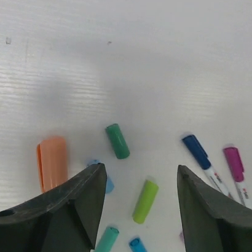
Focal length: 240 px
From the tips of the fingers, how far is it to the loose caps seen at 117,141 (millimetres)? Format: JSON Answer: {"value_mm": 65}
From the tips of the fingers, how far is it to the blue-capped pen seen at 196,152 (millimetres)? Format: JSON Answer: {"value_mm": 103}
